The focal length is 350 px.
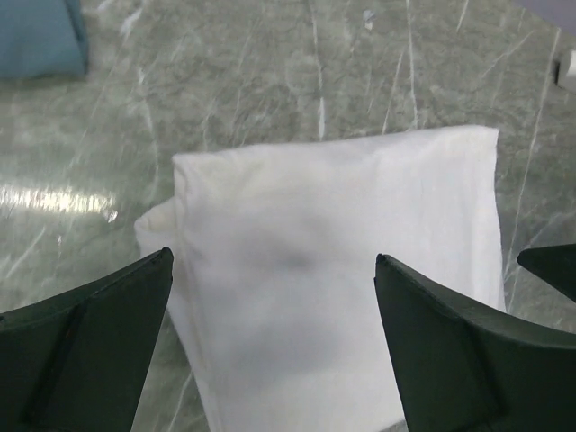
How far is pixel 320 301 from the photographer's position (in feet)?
0.799

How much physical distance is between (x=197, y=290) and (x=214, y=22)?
179 millimetres

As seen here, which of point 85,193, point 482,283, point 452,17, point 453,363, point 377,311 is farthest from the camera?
point 452,17

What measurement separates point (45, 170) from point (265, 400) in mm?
190

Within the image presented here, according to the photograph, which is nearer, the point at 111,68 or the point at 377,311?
the point at 111,68

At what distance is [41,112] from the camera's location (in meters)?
0.195

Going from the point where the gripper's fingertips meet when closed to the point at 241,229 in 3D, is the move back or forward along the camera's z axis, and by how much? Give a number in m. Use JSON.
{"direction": "forward", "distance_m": 0.081}

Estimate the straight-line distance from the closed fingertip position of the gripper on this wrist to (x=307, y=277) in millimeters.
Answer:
97

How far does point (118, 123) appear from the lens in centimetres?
21.2

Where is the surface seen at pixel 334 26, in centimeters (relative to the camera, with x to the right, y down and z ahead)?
(3.8, -15.3, 27.8)

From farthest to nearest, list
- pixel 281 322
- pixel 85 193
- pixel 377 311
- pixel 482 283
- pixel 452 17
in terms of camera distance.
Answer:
1. pixel 452 17
2. pixel 482 283
3. pixel 377 311
4. pixel 281 322
5. pixel 85 193

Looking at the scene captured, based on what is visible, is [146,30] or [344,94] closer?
[146,30]

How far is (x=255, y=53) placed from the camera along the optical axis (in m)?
0.250

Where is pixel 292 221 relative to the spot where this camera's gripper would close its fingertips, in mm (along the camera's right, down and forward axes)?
(10, -15, 91)

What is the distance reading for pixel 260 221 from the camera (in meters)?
0.235

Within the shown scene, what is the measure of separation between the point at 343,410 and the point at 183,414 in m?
0.110

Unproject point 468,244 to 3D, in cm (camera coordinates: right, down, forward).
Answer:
(16.1, 2.3, 31.1)

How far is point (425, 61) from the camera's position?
1.051ft

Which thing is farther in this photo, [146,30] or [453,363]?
[146,30]

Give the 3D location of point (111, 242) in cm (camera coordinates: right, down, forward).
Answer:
(-10.5, 1.4, 20.9)

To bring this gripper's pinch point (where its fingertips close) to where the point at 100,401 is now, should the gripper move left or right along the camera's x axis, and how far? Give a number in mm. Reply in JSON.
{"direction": "left", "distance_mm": 44}

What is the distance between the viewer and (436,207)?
292 mm

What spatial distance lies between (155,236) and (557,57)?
48.9 cm

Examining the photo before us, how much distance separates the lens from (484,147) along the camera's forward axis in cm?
30.7

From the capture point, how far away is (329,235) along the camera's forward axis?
251mm

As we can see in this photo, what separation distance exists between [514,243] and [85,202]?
0.401 meters

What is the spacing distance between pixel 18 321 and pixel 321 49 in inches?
10.44
